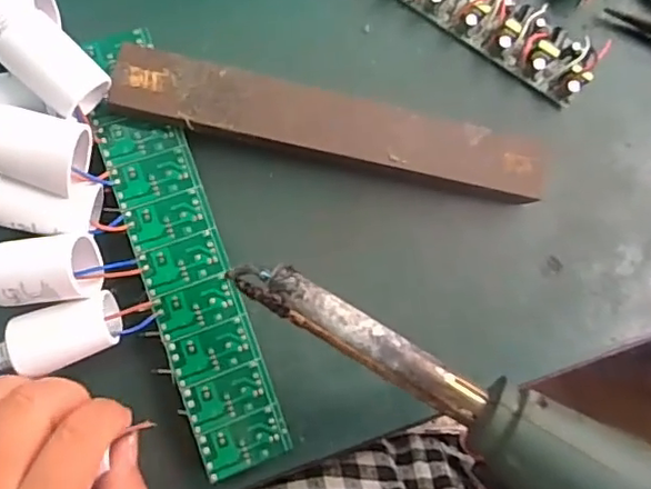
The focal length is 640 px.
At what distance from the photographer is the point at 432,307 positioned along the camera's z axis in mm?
332

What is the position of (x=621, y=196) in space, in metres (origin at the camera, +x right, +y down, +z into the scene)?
(0.150, -0.027, 0.347)

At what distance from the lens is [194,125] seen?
27.6 centimetres

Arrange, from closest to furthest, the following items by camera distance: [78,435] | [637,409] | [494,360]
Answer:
[78,435] < [494,360] < [637,409]

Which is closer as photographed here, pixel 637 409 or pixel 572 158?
pixel 572 158

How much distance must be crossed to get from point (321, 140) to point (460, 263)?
0.099m

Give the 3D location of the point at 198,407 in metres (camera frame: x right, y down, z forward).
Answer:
(-0.056, 0.069, 0.280)

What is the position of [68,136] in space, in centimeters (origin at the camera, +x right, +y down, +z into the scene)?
(-10.5, -4.4, 24.5)

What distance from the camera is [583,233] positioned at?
13.39 inches

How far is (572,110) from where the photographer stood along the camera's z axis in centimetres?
34.0

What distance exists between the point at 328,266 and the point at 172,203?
86 mm

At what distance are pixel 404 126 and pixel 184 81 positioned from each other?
105 mm

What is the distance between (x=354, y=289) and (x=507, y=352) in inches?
3.10

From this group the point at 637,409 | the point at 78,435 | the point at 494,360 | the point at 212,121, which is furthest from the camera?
the point at 637,409

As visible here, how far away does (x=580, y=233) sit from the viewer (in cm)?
34.0

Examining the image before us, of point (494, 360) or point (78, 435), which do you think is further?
point (494, 360)

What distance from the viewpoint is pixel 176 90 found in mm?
273

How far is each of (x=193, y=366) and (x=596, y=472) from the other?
15.5cm

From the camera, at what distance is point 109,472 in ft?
0.856

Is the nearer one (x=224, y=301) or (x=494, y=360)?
(x=224, y=301)

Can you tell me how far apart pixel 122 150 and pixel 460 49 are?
0.182 metres

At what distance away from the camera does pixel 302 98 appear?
287 millimetres

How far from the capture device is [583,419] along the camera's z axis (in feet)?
0.734
